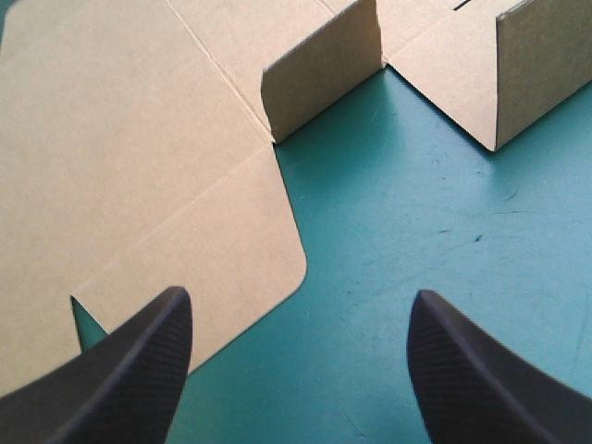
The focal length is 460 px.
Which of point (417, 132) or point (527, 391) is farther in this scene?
point (417, 132)

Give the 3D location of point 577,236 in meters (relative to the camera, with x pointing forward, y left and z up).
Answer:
(0.244, -0.150, -0.019)

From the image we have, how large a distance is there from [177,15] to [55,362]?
300 millimetres

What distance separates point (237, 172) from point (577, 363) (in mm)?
228

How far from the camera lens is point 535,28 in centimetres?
21.4

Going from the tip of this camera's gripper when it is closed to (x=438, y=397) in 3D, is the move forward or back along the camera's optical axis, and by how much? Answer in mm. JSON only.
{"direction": "back", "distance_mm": 22}

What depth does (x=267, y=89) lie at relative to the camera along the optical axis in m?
0.26

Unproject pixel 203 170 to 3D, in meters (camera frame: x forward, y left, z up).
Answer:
(0.335, 0.067, 0.022)

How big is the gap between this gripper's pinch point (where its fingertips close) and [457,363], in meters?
0.04

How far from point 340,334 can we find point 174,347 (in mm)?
167

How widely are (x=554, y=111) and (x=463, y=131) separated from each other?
0.05 m

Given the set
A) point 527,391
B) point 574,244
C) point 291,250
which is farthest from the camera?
point 291,250

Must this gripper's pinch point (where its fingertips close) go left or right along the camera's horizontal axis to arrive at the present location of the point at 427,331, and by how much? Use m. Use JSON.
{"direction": "right", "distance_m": 0.029}

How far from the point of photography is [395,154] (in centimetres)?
29.5

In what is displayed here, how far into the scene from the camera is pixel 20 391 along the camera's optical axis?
0.236 ft

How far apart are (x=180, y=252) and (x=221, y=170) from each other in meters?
0.07

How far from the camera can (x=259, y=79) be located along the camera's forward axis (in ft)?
1.16

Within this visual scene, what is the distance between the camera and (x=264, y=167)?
12.62 inches

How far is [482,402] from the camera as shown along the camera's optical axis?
79 millimetres

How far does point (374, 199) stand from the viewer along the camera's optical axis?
0.29 meters

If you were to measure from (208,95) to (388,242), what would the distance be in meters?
0.19

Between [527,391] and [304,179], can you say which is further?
[304,179]

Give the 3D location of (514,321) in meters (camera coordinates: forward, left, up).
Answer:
(0.236, -0.113, -0.062)

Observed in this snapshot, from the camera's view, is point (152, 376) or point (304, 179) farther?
point (304, 179)

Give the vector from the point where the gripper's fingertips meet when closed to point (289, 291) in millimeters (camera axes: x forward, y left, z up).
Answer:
(156, 5, -23)

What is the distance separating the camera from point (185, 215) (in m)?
0.32

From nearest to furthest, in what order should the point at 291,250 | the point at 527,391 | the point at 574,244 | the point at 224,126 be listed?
the point at 527,391 < the point at 574,244 < the point at 291,250 < the point at 224,126
